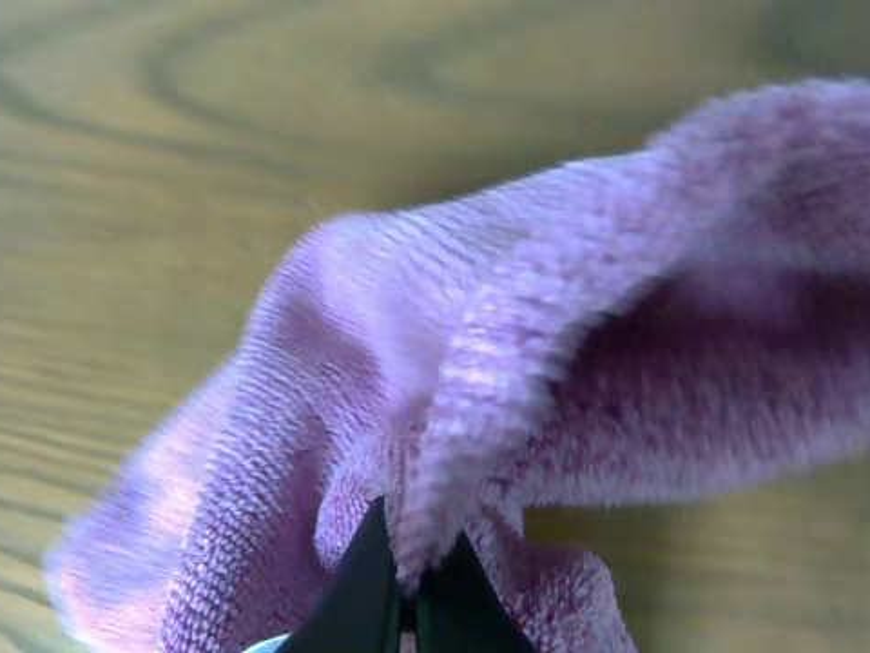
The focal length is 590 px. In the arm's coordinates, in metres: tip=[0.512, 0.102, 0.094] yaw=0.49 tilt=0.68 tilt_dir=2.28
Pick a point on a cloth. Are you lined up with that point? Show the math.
Cloth: at (649, 327)
Going straight down, the gripper lands at: (460, 500)
Gap right in the image: about 0.058 m
Gap up in the image: about 0.051 m
Image right, in the arm's axes = (cos(yaw), sin(yaw)) = (cos(0.49), sin(0.49)) = (0.882, 0.471)
Image up, in the arm's axes = (-sin(yaw), cos(yaw)) = (-0.471, 0.882)
Move = gap right * image right + gap up * image up = 0.058 * (0.882, 0.471) + 0.051 * (-0.471, 0.882) = (0.027, 0.072) m
Target = tip + move = (0.512, 0.102) + (0.027, 0.072) = (0.539, 0.174) m
Distance to move = sqrt(0.027^2 + 0.072^2) = 0.077 m
Lined up (within 0.02 m)? 0.077 >= 0.02, so no
